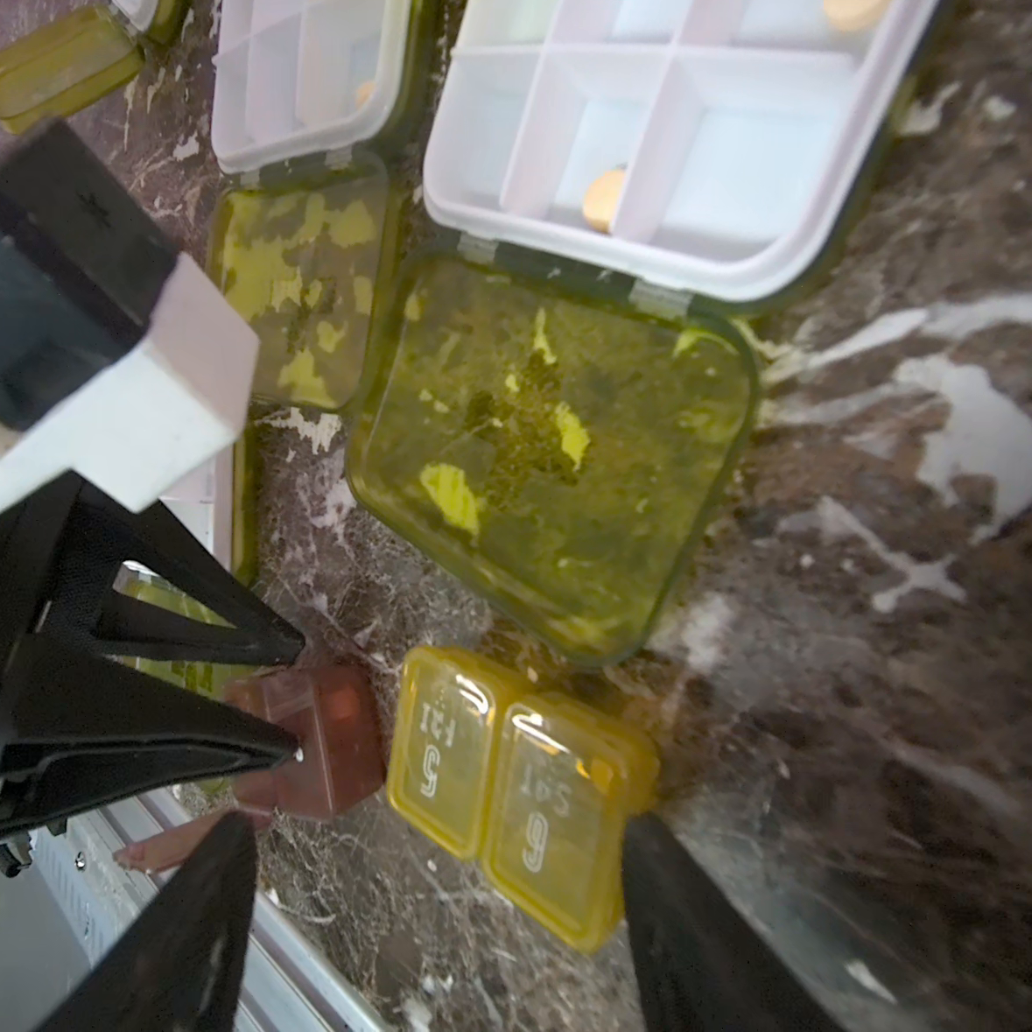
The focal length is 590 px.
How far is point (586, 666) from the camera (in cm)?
13.8
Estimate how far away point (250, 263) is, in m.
0.225
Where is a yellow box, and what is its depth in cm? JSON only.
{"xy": [459, 691], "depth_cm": 13.3}
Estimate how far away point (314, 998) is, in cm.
20.8
